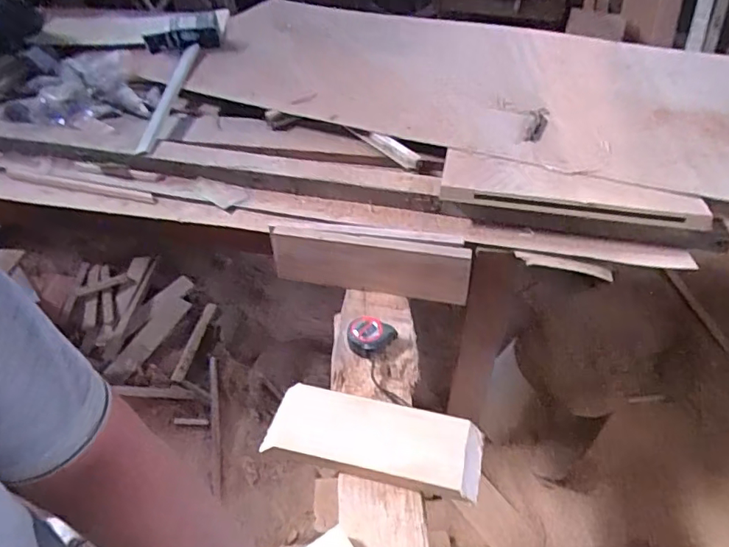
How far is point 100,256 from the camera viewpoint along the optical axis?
220.4cm

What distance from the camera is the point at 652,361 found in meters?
1.733

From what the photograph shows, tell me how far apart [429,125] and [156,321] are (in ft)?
4.516

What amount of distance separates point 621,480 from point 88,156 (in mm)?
1602

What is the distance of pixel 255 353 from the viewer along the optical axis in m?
1.881

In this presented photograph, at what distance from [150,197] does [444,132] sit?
67.6cm

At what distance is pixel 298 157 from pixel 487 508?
1.032 m

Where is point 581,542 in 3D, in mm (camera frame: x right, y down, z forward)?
(551, 684, 1345)

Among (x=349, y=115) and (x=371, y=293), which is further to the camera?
(x=349, y=115)

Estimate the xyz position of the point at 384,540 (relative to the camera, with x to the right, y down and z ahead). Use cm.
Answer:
(2.5, 33.6, 67.2)

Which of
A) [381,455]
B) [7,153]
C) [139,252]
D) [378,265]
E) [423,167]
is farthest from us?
[139,252]

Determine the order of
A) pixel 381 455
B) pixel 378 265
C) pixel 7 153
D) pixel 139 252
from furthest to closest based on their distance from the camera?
1. pixel 139 252
2. pixel 7 153
3. pixel 378 265
4. pixel 381 455

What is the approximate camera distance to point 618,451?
58.85 inches

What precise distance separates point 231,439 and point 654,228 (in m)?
1.333

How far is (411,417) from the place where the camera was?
0.782 m

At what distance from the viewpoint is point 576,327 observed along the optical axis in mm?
1826

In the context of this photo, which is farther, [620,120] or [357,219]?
[620,120]

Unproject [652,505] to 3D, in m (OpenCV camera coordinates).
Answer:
(0.761, 0.614, 1.398)

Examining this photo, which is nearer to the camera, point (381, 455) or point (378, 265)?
point (381, 455)

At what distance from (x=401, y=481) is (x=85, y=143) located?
3.531 ft

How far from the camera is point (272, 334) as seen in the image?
6.269ft

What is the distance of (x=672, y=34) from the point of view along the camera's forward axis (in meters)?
2.387

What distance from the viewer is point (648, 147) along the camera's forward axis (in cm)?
113.0
